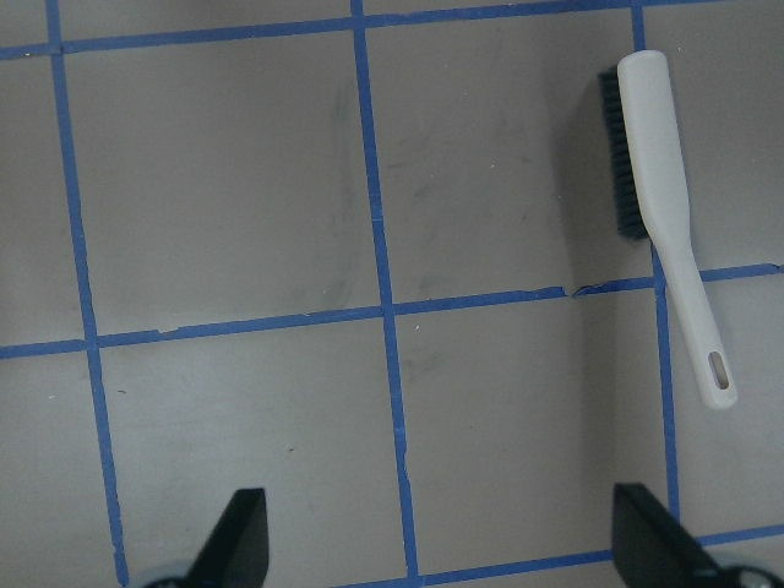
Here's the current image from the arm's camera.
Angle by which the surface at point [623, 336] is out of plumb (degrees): 90
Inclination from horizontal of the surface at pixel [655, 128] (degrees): 3
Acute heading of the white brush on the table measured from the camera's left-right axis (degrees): 78
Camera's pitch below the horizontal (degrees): 85
